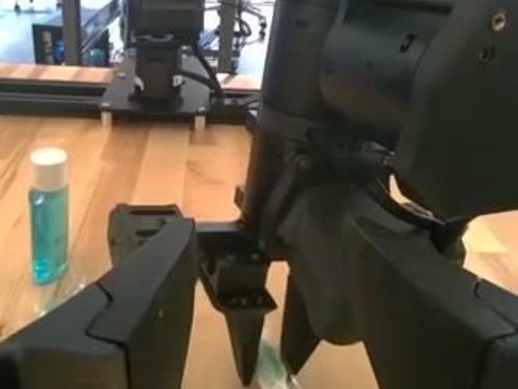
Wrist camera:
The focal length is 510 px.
Question: Relative to the hand, does the small blue bottle at (47, 195) fall on the left or right?
Answer: left

Question: distance camera the small blue bottle at (47, 195)
Report lengths in centimeters.
Answer: 31.5 cm

